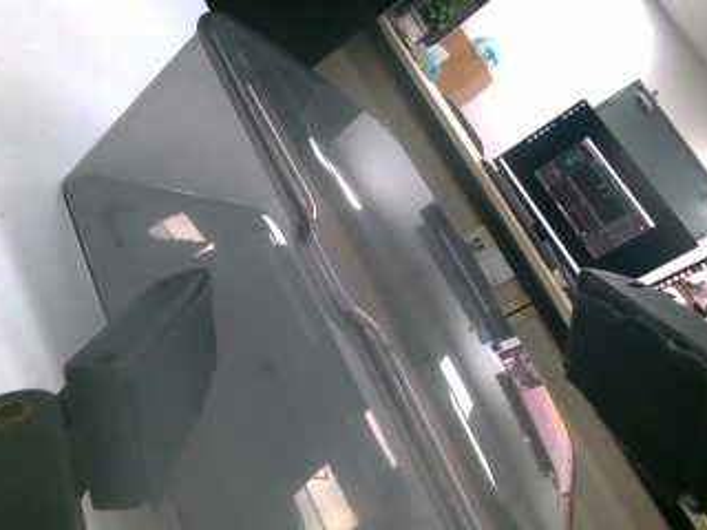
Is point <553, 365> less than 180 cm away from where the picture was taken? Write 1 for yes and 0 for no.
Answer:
1
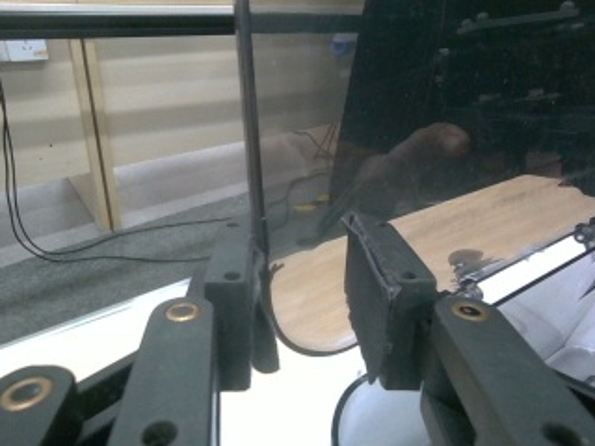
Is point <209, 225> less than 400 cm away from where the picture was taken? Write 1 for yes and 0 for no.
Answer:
1
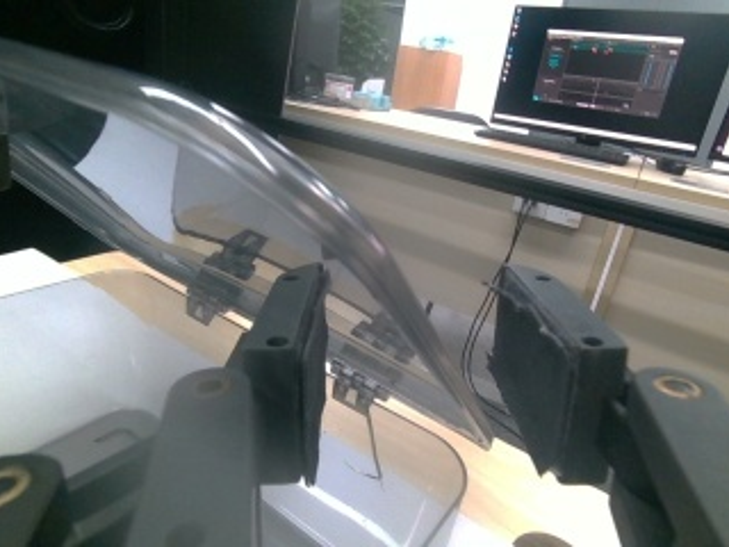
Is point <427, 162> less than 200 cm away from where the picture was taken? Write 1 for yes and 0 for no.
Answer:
1
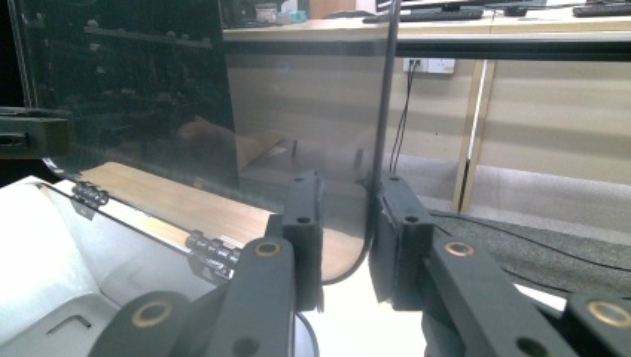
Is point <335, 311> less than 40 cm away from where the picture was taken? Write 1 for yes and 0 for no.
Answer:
1
